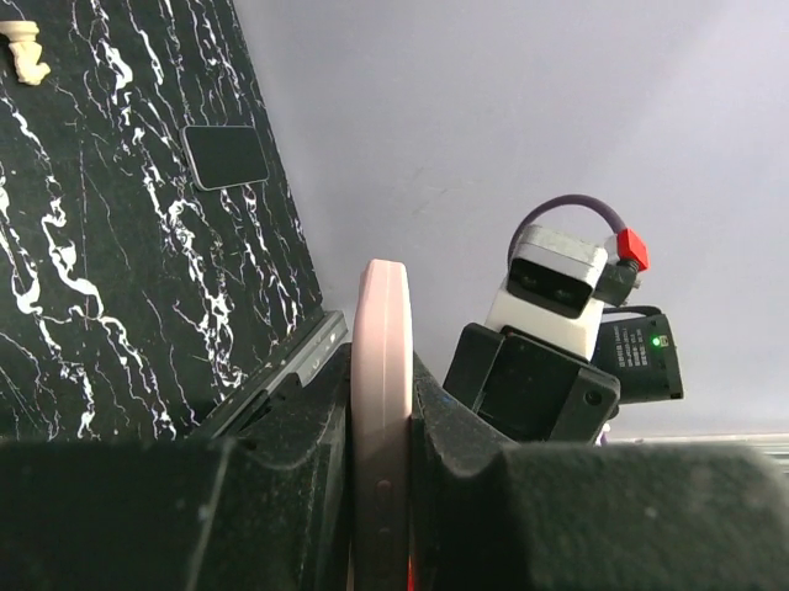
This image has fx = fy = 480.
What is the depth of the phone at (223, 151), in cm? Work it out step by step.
Real size ~ 7.3 cm
Endpoints: (219, 126), (230, 185)
Size in the image = sqrt((230 - 219)**2 + (185 - 126)**2) = 60 px
Distance from the camera = focal length * real size / size in the image = 480 * 7.3 / 60 = 58.4 cm
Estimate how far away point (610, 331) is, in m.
0.31
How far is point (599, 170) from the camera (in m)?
0.62
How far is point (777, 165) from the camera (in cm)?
56.5
